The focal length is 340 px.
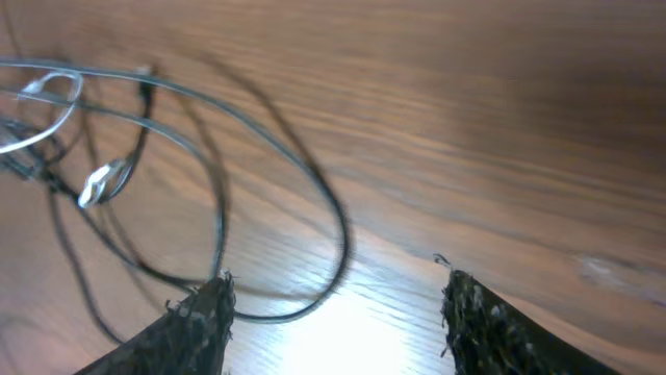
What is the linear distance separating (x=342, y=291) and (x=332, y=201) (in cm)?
5.8

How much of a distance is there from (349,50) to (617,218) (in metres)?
0.174

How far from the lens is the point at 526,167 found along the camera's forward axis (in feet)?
0.590

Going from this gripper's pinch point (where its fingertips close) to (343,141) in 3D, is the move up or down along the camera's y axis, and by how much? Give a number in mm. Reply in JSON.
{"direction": "up", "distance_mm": 64}

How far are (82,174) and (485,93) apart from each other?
0.347 meters

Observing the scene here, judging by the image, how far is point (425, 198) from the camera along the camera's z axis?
0.653ft

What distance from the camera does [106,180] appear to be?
0.303 metres

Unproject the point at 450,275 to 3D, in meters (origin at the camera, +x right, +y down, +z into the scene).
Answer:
(0.069, 0.051, 0.193)

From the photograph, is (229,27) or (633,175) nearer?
(633,175)

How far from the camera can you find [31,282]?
0.345 meters

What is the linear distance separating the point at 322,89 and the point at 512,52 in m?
0.113

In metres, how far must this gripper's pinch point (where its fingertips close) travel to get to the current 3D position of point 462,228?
0.123

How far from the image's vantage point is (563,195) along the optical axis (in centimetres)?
17.3

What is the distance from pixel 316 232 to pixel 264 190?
4.9 centimetres

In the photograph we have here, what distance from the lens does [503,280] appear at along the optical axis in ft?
0.600

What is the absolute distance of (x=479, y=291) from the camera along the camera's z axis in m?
0.081

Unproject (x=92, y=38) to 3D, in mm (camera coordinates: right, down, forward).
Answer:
(-223, -139, 314)

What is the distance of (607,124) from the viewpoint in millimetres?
167

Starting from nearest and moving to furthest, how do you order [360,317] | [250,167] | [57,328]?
1. [360,317]
2. [250,167]
3. [57,328]

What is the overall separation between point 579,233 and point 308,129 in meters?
0.165

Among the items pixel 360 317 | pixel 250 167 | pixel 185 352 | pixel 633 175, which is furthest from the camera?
pixel 250 167

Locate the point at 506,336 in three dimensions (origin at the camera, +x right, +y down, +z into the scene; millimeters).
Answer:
(34, 29, 64)

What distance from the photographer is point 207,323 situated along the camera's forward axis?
8.2 centimetres

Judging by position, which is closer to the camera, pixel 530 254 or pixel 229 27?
pixel 530 254

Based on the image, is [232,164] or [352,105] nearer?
[352,105]

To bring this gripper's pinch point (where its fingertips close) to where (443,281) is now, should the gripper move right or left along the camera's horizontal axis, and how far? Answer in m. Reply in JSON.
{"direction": "right", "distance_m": 0.066}

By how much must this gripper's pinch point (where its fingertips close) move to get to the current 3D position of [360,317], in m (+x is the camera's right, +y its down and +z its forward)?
(0.020, 0.048, 0.118)
